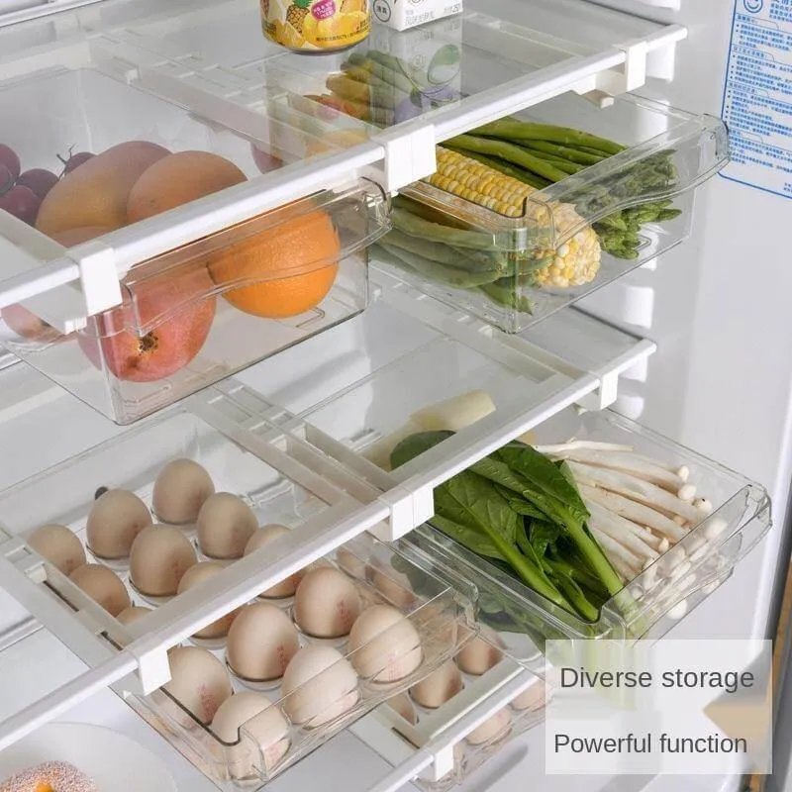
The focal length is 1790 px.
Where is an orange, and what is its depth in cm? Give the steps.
Location: (280, 266)
Opposite edges: (223, 295), (340, 244)
Apparent size = sqrt((340 - 223)^2 + (295 - 244)^2) = 128 px
True size: about 7.2 cm
Depth = focal length * true size / apparent size = 1790 * 7.2 / 128 = 100.7 cm
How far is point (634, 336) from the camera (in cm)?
136.2
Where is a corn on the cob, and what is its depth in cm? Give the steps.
Location: (517, 205)
Opposite edges: (438, 151), (598, 270)
Apparent size = sqrt((598 - 438)^2 + (270 - 151)^2) = 199 px
True size: about 12.7 cm
Depth = focal length * true size / apparent size = 1790 * 12.7 / 199 = 114.2 cm
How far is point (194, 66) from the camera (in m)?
1.108
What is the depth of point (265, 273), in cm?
100.2
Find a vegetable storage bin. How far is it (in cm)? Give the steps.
Location: (656, 579)
Opposite edges: (481, 594), (769, 502)
Apparent size = sqrt((769 - 481)^2 + (594 - 502)^2) = 302 px
True size: about 21.1 cm
Depth = focal length * true size / apparent size = 1790 * 21.1 / 302 = 125.1 cm
